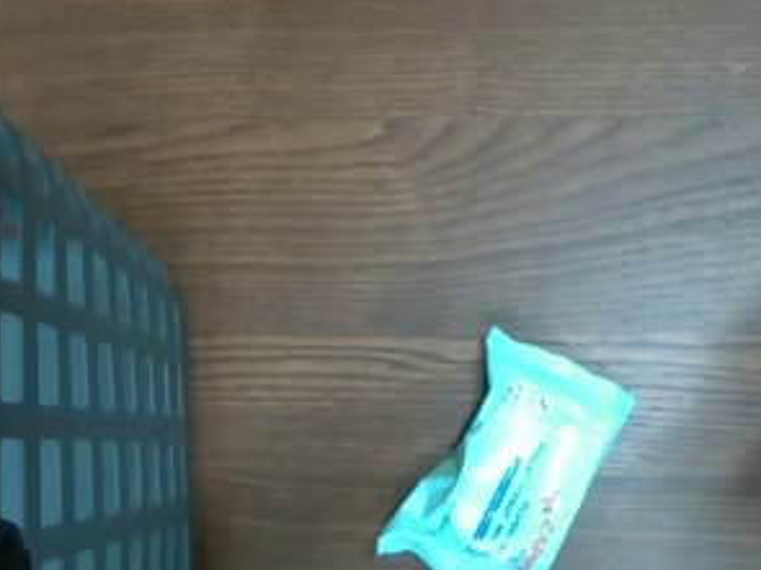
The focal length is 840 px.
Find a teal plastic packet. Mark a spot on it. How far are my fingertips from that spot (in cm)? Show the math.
Where the fingertips would meet: pixel (451, 569), depth ≈ 9.5 cm
Teal plastic packet: pixel (483, 519), depth ≈ 39.8 cm
Forward = object depth - fingertip depth = 39.8 - 9.5 = 30.3 cm
Right of the fingertips ≈ 1.2 cm
Down from the fingertips ≈ 8.3 cm
Straight-line distance = √(forward² + right² + down²) = √(30.3² + 1.2² + 8.3²) = 31.4 cm
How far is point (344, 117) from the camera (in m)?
0.476
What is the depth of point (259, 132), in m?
0.478
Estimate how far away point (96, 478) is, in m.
0.294
